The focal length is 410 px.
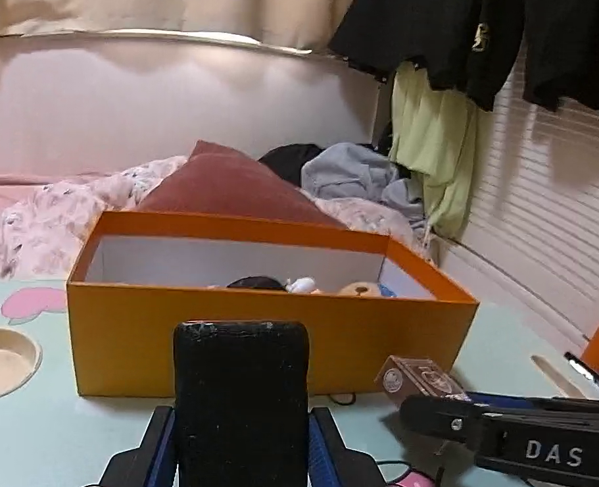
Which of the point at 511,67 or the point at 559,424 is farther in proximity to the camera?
the point at 511,67

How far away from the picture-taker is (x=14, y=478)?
0.12m

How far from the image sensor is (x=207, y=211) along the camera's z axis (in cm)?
39.8

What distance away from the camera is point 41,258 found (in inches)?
23.11

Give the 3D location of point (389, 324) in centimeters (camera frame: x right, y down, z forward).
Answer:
(5.1, 4.3, 21.9)

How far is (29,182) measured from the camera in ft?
3.98

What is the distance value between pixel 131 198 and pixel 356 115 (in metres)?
0.95

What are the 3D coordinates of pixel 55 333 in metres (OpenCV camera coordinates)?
(-0.156, 0.054, 0.222)

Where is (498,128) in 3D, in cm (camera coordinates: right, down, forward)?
(54.7, -33.1, 98.3)

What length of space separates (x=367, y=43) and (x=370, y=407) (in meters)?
1.29

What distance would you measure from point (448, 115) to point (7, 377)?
1.14 m

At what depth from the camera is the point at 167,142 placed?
4.526 feet

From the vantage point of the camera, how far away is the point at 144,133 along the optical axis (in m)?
1.34

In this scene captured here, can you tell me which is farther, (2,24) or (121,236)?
(2,24)

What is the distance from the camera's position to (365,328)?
0.21 meters

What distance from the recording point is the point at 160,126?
1349 millimetres

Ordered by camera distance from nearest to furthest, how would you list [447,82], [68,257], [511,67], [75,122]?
[68,257]
[511,67]
[447,82]
[75,122]

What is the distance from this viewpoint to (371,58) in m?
1.25

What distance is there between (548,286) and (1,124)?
1.75 meters

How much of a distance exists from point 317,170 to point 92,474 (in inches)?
49.65

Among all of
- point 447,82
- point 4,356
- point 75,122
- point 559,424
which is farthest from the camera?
point 75,122

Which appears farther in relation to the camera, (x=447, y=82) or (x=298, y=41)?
(x=298, y=41)

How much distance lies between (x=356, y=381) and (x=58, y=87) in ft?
4.72
